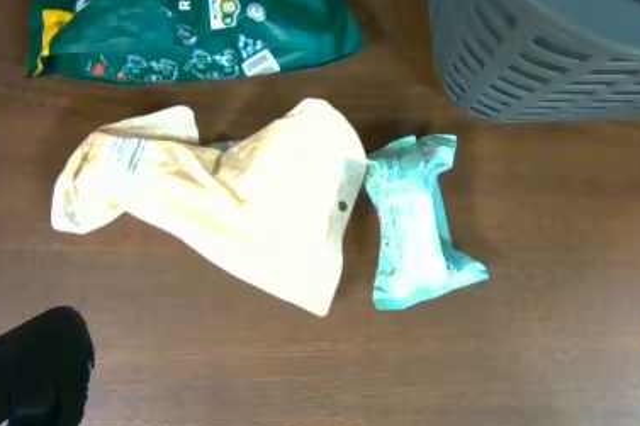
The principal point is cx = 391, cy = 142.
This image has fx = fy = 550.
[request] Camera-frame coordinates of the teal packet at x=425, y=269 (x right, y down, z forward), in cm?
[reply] (2.3, 8.7, 37.7)
